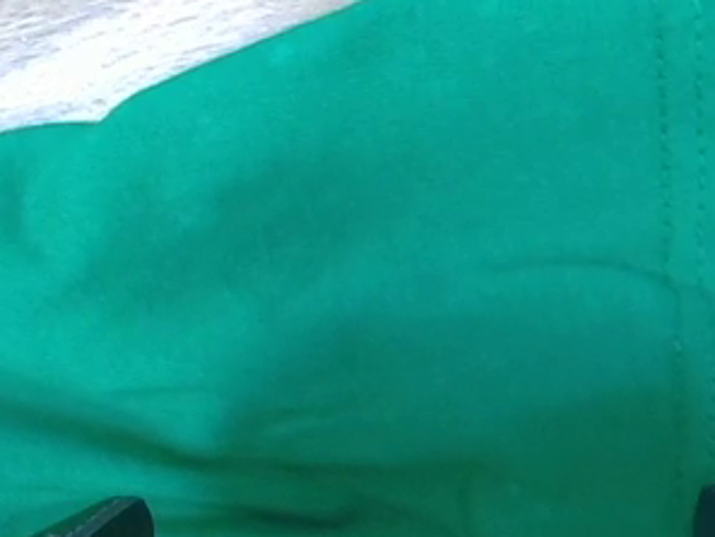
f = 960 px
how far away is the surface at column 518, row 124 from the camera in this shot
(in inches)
It's about 6.4 in away.
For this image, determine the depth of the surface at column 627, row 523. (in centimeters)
16.7 cm from the camera.
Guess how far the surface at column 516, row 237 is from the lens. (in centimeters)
16.6 cm, roughly.
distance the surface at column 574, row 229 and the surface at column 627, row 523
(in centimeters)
approx 5.4 cm
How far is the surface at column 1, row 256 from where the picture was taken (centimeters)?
The depth is 17.9 cm.
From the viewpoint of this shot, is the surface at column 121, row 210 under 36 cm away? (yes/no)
Yes.
